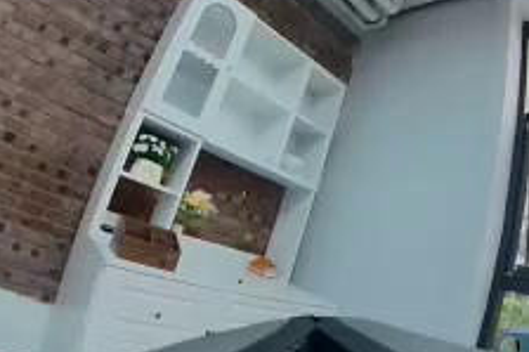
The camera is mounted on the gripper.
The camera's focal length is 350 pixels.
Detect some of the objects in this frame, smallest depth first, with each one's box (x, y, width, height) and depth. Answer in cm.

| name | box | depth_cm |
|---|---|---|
| potted plant | [125, 130, 52, 57] | 137.8 |
| potted plant | [175, 189, 42, 47] | 149.0 |

